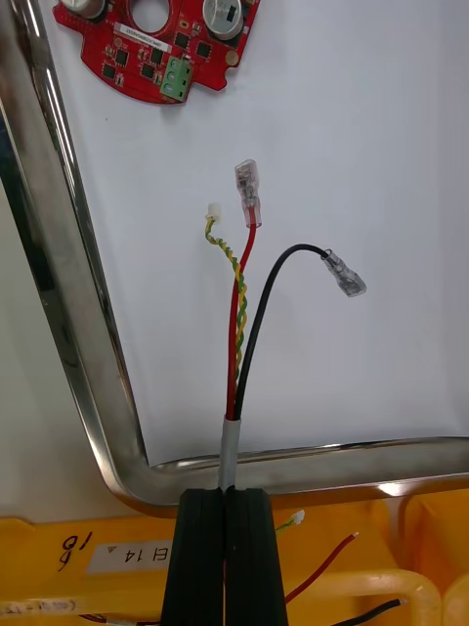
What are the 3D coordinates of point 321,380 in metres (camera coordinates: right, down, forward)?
(0.058, 0.040, 0.231)

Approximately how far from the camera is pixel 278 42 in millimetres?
179

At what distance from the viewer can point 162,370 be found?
234 millimetres

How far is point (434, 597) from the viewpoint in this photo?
7.74 inches

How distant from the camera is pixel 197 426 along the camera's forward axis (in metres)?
0.245

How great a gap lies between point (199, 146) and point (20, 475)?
24.9cm

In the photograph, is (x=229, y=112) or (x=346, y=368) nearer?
(x=229, y=112)

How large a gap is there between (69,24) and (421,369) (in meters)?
0.257

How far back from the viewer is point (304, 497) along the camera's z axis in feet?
0.746

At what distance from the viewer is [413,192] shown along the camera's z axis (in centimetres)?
19.7

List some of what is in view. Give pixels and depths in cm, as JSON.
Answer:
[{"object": "metal tray", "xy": [68, 294], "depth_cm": 19.7}]

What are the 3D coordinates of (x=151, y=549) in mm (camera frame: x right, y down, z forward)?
(-47, 149, 241)

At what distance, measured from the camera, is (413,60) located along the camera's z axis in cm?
17.9

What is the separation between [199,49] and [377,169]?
0.103 m

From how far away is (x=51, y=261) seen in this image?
0.617 ft

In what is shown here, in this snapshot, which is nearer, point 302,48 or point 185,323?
point 302,48

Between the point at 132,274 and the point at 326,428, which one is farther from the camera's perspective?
the point at 326,428

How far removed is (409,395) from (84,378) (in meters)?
0.190
